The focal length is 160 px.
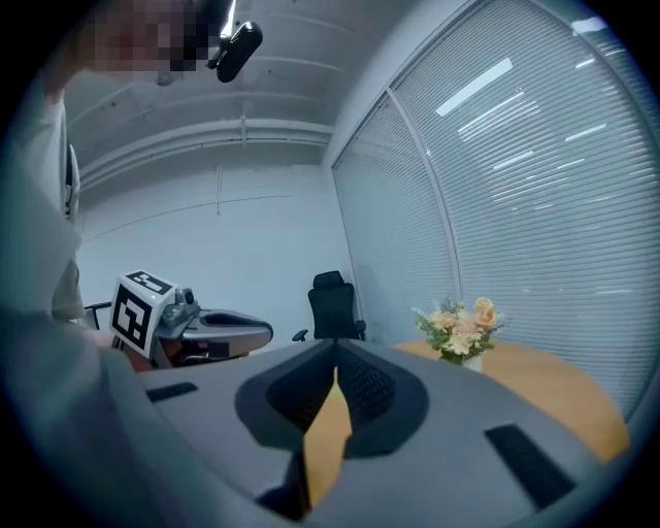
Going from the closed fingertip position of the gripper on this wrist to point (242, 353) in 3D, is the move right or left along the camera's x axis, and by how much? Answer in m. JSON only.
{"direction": "left", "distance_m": 0.096}

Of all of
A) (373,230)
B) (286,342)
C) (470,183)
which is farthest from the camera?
(286,342)

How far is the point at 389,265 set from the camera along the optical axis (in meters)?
1.196

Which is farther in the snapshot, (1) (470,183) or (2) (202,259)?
(2) (202,259)

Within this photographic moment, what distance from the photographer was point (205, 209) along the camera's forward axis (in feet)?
4.640

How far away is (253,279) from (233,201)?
925 millimetres

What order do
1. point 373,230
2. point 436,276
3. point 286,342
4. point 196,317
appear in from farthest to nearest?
1. point 286,342
2. point 373,230
3. point 436,276
4. point 196,317

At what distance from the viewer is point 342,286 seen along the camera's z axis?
1689 mm

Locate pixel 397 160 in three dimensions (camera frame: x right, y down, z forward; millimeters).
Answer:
(432, -695, 901)

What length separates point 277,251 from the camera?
1660 millimetres

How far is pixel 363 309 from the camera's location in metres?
1.665

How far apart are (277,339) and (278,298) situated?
46.9 centimetres

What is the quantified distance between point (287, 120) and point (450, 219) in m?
1.757

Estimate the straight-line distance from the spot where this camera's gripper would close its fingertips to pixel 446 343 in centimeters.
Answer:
33.4

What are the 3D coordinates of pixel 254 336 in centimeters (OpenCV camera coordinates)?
(-8.9, 8.2, 15.3)

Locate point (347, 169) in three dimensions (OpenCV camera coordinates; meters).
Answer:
(0.136, -0.953, 1.449)

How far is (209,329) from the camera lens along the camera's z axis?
5.39 inches

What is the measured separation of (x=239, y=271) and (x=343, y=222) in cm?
125.8

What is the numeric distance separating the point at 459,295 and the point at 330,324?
1.248 meters

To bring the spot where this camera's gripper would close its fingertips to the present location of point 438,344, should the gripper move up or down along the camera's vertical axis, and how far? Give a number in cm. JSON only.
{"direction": "down", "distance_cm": 13.8}

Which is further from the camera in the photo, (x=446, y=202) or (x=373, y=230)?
(x=373, y=230)

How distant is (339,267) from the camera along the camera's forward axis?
1883mm

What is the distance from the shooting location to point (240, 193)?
156.4 centimetres

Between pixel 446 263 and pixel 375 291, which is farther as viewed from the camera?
pixel 375 291

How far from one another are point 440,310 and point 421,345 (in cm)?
43.5

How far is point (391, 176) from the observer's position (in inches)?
38.90

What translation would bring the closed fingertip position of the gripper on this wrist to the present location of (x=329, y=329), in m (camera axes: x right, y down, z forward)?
(-0.038, 0.661, 1.483)
